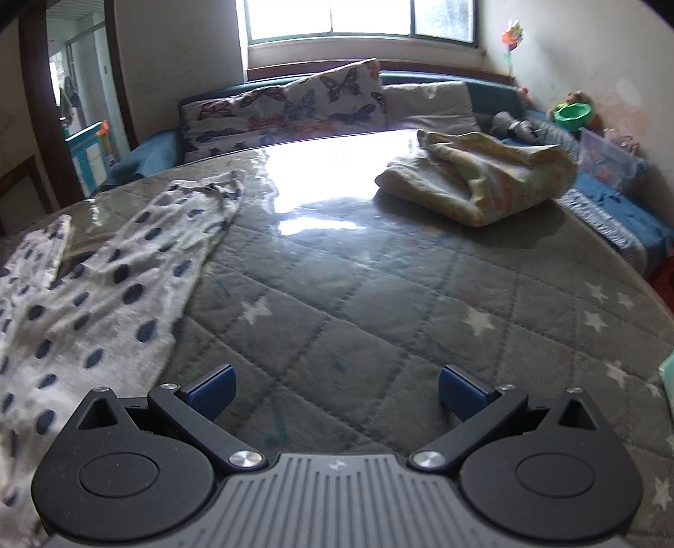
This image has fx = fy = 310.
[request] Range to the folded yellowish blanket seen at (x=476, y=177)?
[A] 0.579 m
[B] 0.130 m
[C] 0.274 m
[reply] C
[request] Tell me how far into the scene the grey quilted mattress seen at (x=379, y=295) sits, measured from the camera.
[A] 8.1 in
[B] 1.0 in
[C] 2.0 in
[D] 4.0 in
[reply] A
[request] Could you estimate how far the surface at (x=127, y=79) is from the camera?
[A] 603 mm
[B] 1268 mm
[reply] B
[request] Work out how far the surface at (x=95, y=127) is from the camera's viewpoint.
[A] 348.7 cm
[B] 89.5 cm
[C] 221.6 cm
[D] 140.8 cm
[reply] C
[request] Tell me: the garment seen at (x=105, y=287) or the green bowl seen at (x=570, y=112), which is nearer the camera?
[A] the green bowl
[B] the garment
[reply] B
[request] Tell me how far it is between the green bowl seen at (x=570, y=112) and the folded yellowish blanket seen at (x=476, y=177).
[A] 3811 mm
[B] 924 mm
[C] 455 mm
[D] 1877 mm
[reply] D
